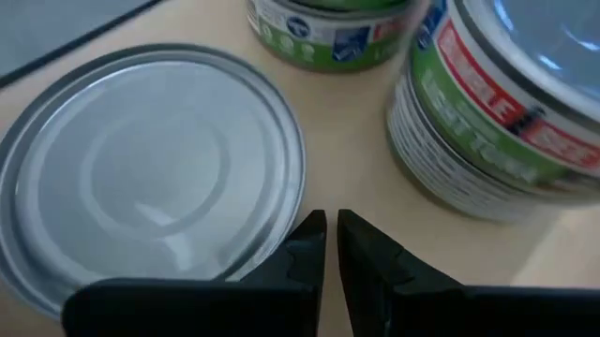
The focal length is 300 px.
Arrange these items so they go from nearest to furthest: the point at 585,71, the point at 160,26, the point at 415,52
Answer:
the point at 585,71 < the point at 415,52 < the point at 160,26

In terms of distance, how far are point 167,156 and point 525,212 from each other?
13.0 centimetres

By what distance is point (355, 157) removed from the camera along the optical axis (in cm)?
12.4

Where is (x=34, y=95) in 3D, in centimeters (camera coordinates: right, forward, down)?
(-11.5, 12.9, -3.2)

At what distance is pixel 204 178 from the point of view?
0.115 meters

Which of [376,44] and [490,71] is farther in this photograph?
[376,44]

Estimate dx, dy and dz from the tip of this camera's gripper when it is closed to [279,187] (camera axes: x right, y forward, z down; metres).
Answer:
(-0.019, 0.005, -0.013)

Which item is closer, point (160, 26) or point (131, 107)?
point (131, 107)

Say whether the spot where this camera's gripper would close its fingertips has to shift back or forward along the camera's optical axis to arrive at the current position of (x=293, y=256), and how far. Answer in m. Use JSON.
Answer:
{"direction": "back", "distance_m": 0.041}

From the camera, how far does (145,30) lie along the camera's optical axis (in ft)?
0.473

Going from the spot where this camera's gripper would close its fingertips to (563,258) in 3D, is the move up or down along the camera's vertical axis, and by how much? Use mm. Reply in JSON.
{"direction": "down", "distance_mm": 55}

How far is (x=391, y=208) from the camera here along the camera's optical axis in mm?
117

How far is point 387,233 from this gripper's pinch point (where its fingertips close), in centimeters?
2.2

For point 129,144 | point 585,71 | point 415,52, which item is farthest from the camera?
point 129,144

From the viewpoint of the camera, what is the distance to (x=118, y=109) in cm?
11.7

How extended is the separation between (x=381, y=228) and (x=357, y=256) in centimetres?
3.7

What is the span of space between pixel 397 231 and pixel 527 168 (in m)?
0.050

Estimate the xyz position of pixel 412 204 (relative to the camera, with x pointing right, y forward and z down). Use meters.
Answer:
(0.042, 0.117, 0.013)

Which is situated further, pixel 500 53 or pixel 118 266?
pixel 118 266

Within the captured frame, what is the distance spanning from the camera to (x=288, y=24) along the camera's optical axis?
116 mm

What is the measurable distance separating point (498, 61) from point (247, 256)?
0.300 feet

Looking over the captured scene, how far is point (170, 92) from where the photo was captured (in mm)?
121

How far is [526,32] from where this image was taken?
66mm

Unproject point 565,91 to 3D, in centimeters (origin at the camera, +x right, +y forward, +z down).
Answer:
(5.4, 6.2, -1.7)

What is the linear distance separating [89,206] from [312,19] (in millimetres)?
105

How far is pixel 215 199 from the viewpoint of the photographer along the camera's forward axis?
0.369ft

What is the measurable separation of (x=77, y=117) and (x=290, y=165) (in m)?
0.083
